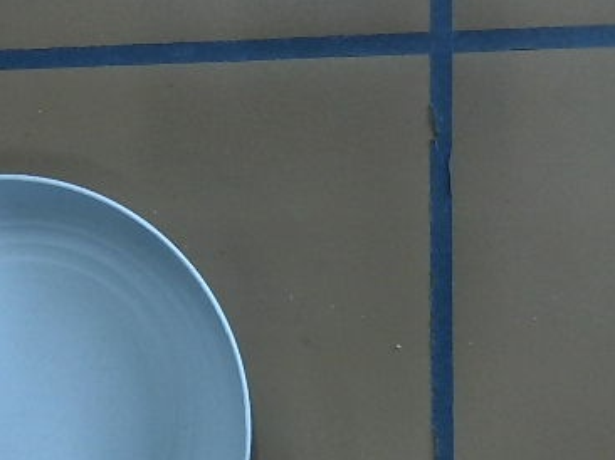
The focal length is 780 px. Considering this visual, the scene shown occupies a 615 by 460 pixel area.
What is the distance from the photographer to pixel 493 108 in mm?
374

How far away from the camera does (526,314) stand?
372mm

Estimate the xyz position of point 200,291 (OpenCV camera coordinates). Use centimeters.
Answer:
(-4.9, 2.8, 35.5)

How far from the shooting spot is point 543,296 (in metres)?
0.372

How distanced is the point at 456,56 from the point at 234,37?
105 mm

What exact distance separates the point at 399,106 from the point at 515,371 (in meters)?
0.136

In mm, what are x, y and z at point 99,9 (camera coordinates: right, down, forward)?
(-102, -108, 379)

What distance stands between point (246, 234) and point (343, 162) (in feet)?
0.190

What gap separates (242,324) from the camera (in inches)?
14.75

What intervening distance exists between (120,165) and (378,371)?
16.1 cm

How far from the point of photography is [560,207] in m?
0.372

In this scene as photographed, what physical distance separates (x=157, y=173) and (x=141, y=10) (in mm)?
80

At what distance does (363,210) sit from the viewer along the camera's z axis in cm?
37.4

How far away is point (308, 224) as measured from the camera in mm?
375

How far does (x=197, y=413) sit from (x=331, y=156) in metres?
0.139

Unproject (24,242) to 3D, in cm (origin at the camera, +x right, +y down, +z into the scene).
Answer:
(-13.9, 0.6, 37.2)

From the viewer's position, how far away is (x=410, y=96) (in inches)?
14.75

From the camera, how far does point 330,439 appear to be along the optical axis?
37.3 cm
